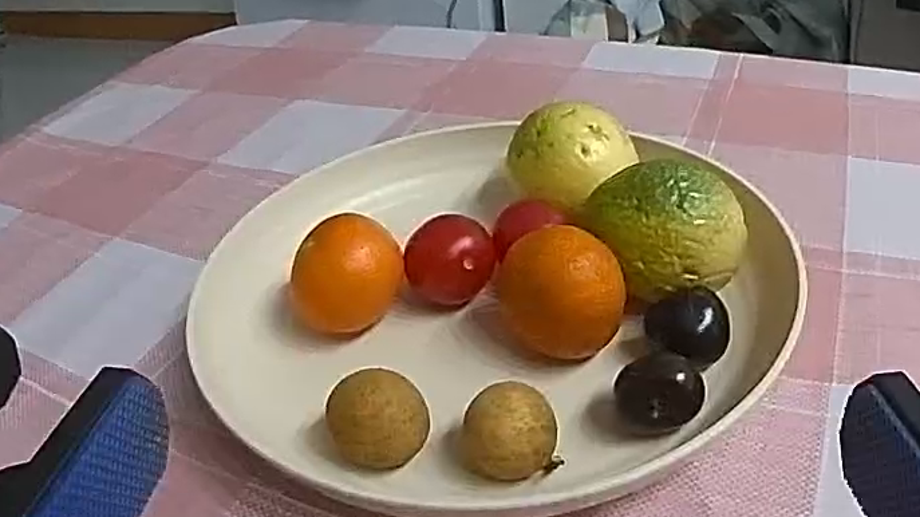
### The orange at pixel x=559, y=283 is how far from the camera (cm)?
23.4

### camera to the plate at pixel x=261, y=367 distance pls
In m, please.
0.248

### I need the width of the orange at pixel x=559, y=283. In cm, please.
3.9

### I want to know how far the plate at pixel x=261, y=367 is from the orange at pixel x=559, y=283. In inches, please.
3.9

